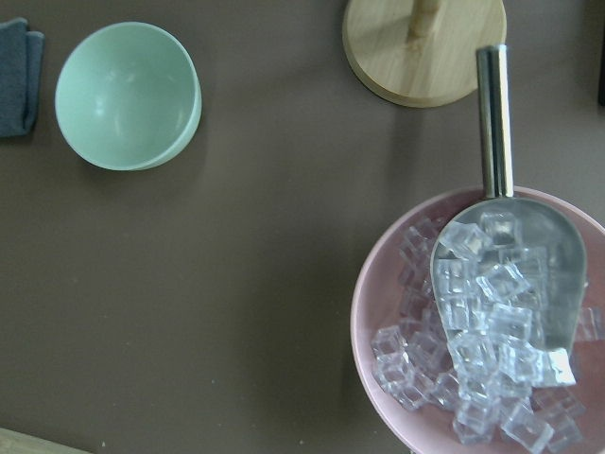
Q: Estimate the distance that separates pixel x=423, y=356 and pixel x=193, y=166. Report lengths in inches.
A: Looks like 10.8 in.
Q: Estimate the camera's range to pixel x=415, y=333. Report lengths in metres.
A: The depth is 0.351 m.
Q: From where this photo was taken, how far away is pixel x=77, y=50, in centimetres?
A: About 39.6 cm.
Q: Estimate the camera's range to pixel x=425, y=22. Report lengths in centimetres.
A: 38.3 cm, roughly.
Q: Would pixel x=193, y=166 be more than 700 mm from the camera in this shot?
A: No
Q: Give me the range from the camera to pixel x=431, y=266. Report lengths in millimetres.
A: I'd estimate 300 mm.
